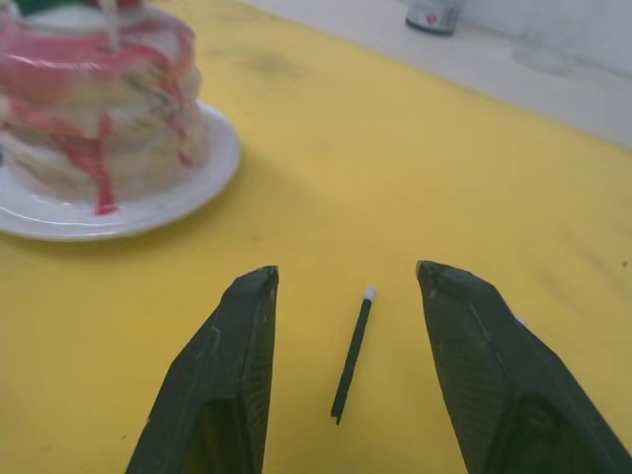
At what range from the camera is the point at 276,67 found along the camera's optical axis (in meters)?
0.320

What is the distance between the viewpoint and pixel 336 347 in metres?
0.144

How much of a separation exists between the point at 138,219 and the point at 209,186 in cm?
3.7

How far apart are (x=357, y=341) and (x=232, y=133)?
0.395 feet

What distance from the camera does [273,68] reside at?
316 mm

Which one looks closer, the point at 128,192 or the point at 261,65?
the point at 128,192

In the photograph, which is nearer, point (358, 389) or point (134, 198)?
point (358, 389)

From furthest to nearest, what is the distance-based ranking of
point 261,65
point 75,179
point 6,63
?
point 261,65, point 75,179, point 6,63

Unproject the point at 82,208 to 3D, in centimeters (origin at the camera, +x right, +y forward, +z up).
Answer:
(-9.4, 15.3, 1.1)

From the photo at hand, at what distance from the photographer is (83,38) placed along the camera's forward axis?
5.15 inches

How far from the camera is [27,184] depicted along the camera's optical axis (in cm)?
15.4

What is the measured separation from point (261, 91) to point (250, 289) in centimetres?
23.6

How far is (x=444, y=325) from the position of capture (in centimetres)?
8.3

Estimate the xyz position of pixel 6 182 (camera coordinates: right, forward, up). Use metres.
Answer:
(-0.128, 0.157, 0.022)

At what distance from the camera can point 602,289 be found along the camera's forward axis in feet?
0.620

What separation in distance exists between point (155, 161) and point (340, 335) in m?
0.102

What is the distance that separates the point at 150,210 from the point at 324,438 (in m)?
0.110

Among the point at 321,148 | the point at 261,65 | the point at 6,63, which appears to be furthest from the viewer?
the point at 261,65

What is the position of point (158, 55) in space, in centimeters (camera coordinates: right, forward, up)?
(-5.8, 14.0, 6.6)

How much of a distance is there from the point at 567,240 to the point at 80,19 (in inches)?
9.66

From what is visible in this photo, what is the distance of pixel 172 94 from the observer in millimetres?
150

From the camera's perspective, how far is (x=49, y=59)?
123 millimetres

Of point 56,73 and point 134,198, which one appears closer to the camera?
point 56,73
